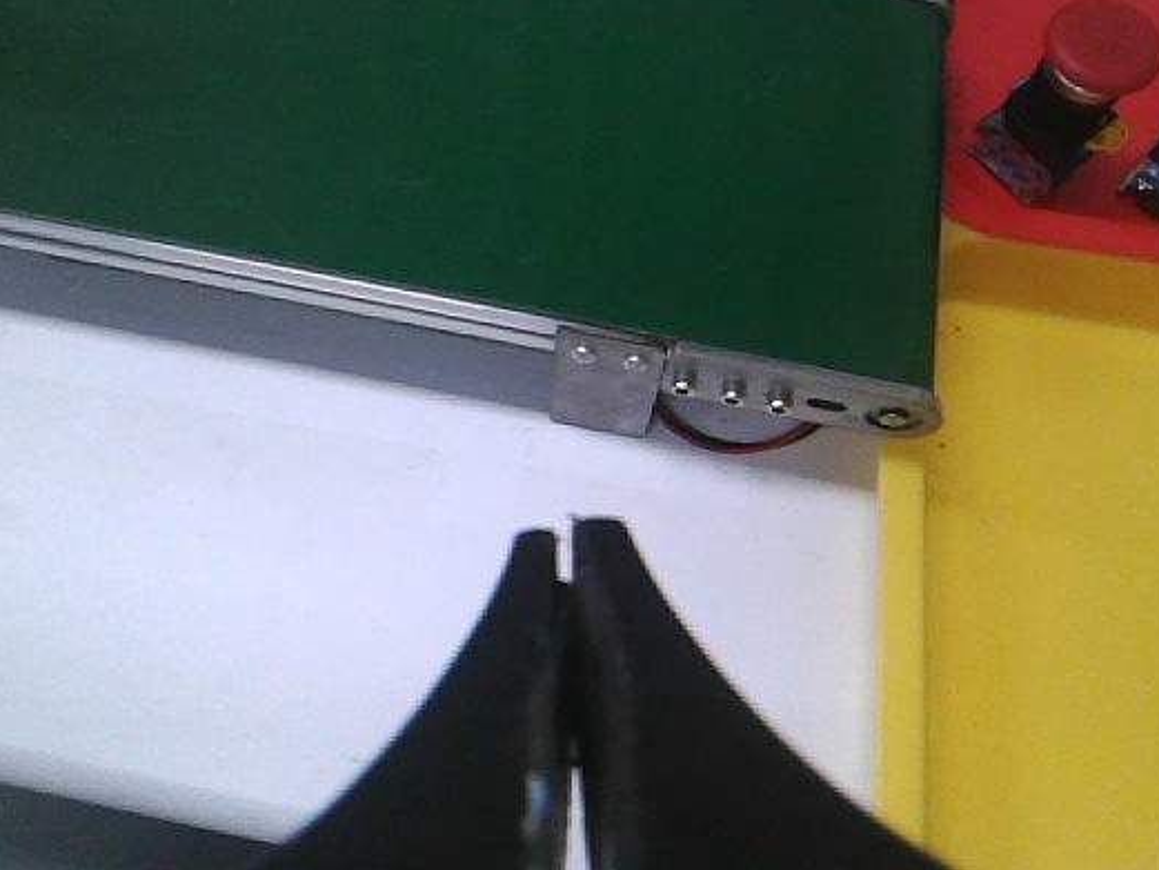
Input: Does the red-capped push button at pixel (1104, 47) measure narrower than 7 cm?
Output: yep
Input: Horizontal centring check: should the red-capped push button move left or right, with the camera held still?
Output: left
